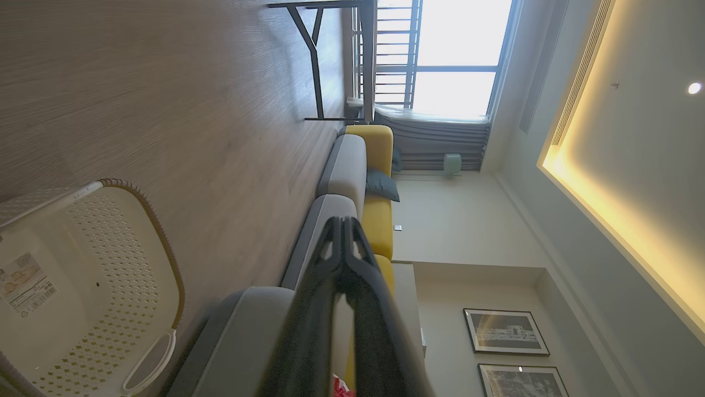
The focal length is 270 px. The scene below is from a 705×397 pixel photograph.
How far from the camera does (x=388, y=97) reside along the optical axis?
3.729m

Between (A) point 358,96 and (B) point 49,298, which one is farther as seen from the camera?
(A) point 358,96

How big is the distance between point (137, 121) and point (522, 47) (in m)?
3.666

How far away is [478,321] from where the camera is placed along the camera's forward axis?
231.8cm

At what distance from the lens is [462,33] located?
3199 mm

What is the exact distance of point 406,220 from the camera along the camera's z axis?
2990 millimetres

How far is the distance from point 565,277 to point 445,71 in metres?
2.642

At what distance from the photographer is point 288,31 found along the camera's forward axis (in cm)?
142.1

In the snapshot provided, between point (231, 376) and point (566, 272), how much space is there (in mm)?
2776

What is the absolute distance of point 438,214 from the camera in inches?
121.04

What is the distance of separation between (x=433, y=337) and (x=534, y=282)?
3.762 ft

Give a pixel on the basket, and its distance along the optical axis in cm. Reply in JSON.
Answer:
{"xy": [82, 286], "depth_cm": 43.3}

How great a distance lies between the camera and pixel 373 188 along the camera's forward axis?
2.776 metres

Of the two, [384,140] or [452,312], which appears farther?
[384,140]

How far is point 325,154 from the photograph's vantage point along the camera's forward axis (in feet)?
7.719

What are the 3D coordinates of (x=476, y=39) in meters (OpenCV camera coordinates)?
(1.530, -1.815, 3.213)

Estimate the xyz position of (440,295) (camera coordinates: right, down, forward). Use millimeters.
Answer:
(856, 1006, 2547)

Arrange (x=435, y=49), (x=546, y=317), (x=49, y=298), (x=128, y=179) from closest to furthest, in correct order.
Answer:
(x=49, y=298) < (x=128, y=179) < (x=546, y=317) < (x=435, y=49)
